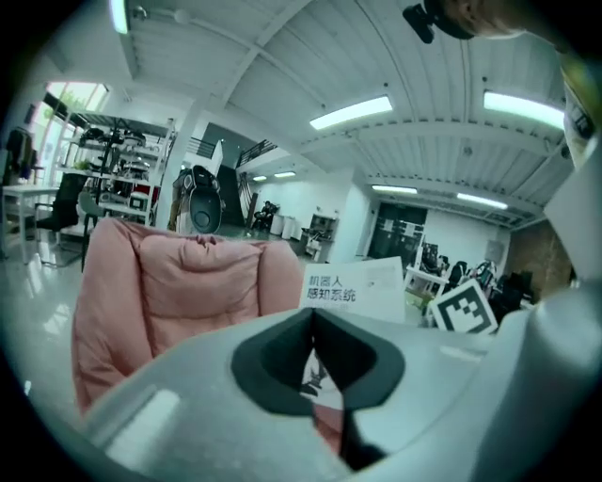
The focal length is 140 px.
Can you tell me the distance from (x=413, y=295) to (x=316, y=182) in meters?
3.79

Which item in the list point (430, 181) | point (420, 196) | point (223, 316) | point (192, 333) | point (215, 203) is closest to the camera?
point (192, 333)

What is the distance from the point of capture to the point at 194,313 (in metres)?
0.30

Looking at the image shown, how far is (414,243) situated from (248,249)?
5124 mm

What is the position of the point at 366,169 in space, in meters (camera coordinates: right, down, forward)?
(1.669, -1.865, 3.514)

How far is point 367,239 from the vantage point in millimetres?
4704

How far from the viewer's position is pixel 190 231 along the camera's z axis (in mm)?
1064

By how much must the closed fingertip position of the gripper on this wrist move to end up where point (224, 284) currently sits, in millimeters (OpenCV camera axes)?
(-241, 82, 255)

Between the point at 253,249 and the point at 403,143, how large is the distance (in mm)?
3031

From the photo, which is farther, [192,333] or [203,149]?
[203,149]

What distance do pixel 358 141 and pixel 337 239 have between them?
2.29m

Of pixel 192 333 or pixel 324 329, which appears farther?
pixel 192 333

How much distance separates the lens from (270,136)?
2686mm

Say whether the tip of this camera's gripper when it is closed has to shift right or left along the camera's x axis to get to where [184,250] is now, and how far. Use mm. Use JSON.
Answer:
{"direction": "left", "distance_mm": 324}

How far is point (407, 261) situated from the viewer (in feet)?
13.22

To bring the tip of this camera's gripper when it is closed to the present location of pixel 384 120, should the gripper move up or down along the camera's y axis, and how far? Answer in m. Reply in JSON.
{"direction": "up", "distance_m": 1.895}

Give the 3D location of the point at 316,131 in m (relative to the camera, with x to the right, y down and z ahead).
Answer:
(0.226, -2.188, 2.516)

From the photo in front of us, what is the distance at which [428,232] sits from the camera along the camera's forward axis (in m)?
3.68

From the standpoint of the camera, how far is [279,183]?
201.57 inches

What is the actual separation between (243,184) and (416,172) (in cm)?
564.3

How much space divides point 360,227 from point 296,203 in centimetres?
216.3

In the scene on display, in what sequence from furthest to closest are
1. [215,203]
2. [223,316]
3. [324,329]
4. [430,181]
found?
1. [430,181]
2. [215,203]
3. [223,316]
4. [324,329]

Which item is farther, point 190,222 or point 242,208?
point 242,208

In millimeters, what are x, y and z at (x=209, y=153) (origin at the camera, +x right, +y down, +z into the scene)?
(-3548, -3099, 4208)

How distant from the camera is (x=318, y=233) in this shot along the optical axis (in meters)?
3.56

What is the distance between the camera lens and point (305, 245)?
379.4cm

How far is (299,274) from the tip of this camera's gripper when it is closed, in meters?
0.41
